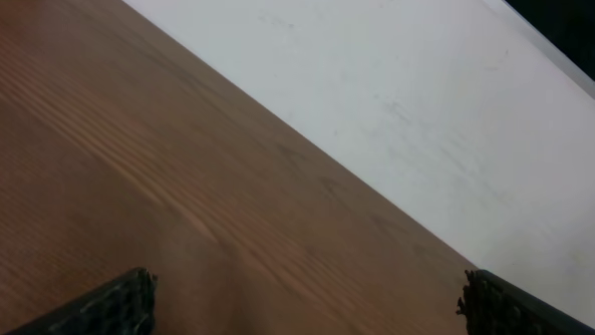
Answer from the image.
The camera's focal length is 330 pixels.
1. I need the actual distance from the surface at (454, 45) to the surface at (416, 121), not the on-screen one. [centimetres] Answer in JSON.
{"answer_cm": 13.6}
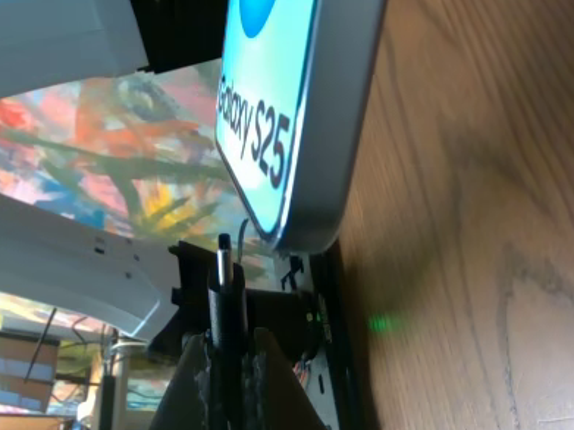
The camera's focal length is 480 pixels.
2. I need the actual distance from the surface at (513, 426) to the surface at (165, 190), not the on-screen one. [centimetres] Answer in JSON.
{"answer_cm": 101.2}
